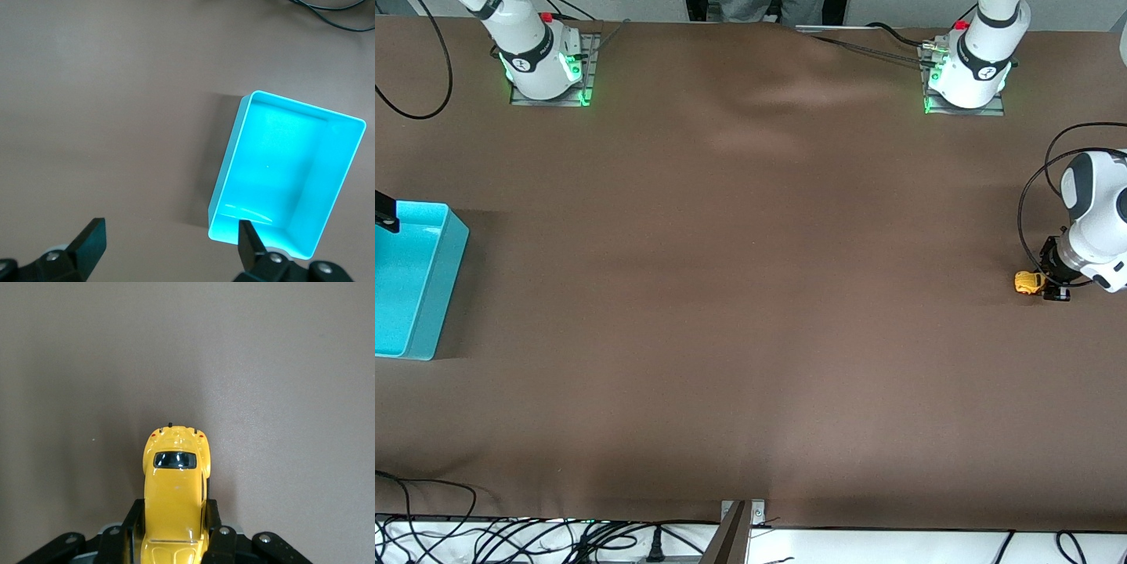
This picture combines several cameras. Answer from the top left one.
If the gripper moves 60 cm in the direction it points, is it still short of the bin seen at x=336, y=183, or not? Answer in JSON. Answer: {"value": false}
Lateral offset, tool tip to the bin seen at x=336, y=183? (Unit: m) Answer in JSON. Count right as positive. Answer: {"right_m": 0.323}
